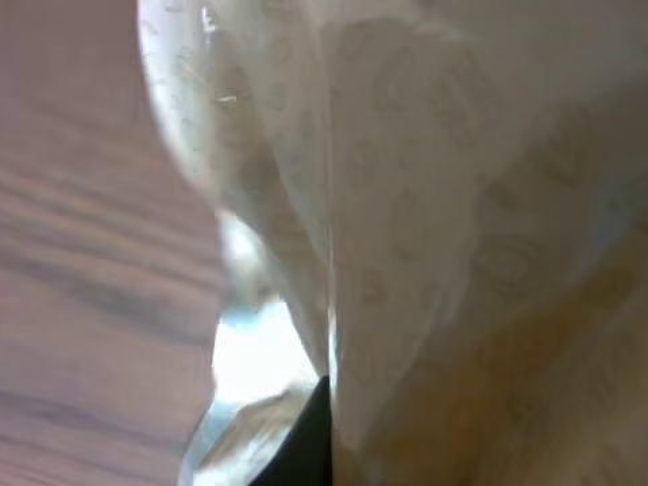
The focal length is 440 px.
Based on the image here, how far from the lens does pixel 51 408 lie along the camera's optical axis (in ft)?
0.481

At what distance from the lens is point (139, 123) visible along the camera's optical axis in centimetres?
10.2

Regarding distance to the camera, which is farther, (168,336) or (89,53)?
(168,336)

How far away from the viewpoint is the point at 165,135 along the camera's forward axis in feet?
0.335

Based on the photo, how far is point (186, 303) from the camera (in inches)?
4.71

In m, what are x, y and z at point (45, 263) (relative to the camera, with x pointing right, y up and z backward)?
(-0.073, -0.006, -0.124)

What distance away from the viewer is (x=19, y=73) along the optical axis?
4.06 inches

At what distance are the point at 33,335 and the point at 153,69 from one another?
8.8 centimetres

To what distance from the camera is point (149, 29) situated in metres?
0.093

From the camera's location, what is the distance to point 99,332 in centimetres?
12.9

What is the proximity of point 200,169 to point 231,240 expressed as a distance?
18 millimetres

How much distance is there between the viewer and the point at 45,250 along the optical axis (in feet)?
0.401

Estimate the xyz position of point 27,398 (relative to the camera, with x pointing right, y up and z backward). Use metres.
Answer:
(-0.093, -0.049, -0.147)

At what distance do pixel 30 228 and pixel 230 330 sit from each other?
57 millimetres

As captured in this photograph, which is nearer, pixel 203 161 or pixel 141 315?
pixel 203 161

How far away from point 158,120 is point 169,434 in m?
0.096

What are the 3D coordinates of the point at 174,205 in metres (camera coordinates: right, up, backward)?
(-0.035, 0.009, -0.109)

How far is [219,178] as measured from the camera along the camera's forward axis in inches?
4.10

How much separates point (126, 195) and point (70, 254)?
0.026m

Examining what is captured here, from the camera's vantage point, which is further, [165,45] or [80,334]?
[80,334]

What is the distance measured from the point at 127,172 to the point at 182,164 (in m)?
0.014
